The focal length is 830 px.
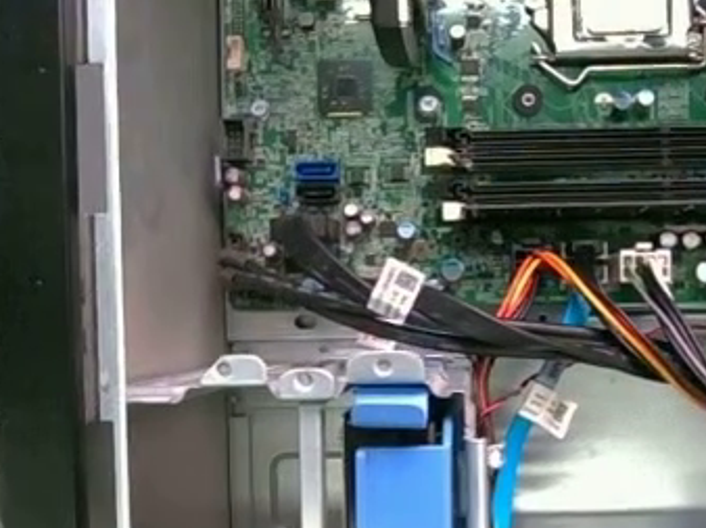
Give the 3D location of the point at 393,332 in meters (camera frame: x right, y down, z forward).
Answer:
(0.013, 0.022, 0.266)

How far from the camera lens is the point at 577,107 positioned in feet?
1.048

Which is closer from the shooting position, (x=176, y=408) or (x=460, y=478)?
(x=460, y=478)

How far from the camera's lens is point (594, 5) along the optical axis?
1.037 ft

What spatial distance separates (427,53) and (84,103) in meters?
0.169

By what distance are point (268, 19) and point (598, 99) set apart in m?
0.132

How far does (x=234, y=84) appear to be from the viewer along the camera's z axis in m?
0.338

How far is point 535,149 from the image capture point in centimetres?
31.3

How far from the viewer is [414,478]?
0.596 ft

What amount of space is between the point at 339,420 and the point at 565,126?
17.7 centimetres

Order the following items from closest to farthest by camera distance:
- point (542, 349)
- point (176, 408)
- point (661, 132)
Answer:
1. point (542, 349)
2. point (176, 408)
3. point (661, 132)

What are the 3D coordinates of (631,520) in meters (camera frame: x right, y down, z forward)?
(0.115, 0.106, 0.323)

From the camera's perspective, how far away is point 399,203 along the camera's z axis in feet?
1.067

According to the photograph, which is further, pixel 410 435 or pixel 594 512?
pixel 594 512

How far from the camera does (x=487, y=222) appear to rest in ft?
1.037

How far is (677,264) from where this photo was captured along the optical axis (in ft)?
1.007

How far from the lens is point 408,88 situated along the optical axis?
0.329 m

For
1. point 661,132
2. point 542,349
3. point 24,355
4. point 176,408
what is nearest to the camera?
point 24,355

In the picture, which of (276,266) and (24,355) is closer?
(24,355)

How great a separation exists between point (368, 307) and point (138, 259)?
0.070m

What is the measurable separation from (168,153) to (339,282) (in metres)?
0.071

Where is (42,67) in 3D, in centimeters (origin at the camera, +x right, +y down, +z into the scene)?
(-6.3, -4.0, 18.1)

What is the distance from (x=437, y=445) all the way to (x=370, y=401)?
0.075 ft
